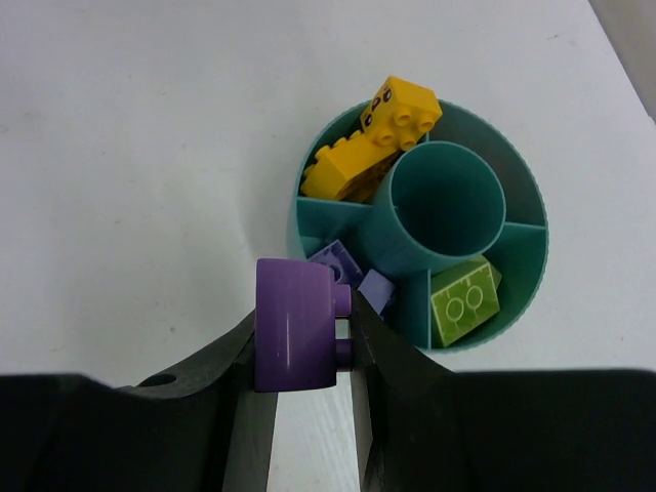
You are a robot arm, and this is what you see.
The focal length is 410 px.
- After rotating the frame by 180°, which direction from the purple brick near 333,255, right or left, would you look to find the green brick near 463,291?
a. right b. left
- b.
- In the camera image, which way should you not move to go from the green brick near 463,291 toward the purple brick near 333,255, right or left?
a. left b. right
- b.
